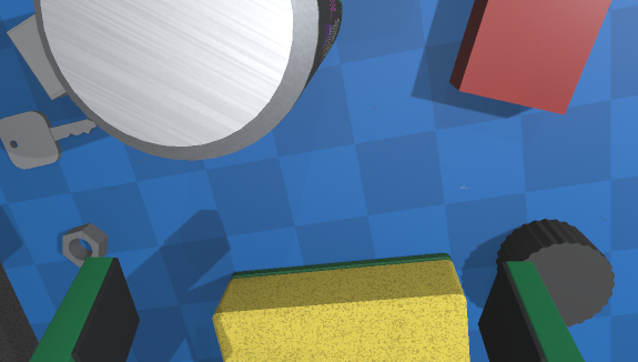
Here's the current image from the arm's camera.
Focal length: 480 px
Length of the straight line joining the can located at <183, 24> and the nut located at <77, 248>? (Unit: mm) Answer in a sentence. Measured in 3D, the distance from the can located at <183, 24> to the nut located at <77, 248> is 211 millimeters.
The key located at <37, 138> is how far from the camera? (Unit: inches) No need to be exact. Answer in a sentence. The z-distance from the camera to the key located at <37, 138> is 9 inches.
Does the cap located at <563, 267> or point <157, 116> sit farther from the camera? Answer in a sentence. Between the cap located at <563, 267> and point <157, 116>, the more distant from the lens is the cap located at <563, 267>.
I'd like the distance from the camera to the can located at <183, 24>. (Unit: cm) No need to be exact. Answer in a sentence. The depth of the can located at <183, 24> is 8 centimeters.
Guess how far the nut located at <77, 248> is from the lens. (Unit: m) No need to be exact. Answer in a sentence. The nut located at <77, 248> has a depth from the camera of 0.25 meters.
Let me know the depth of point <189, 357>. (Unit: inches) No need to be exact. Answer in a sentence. In camera coordinates, point <189, 357> has a depth of 11 inches.
